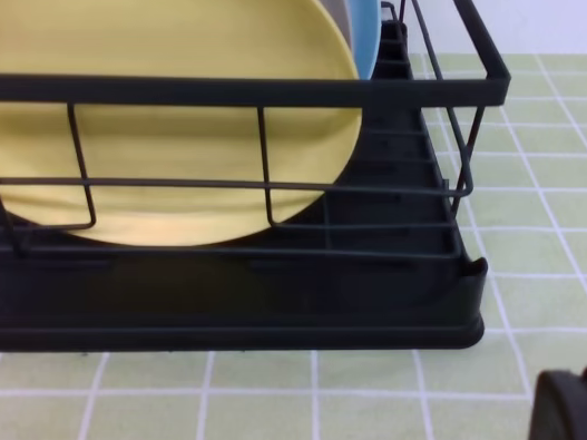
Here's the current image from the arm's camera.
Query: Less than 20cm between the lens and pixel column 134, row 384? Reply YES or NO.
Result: NO
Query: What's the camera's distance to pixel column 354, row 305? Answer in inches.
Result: Around 13.8in.
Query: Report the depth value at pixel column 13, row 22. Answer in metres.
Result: I'd say 0.264m.
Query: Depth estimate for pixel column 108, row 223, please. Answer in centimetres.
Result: I'd estimate 34.1cm.
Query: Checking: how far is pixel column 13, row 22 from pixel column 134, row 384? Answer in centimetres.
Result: The distance is about 16.5cm.
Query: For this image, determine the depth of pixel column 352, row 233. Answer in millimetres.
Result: About 394mm from the camera.
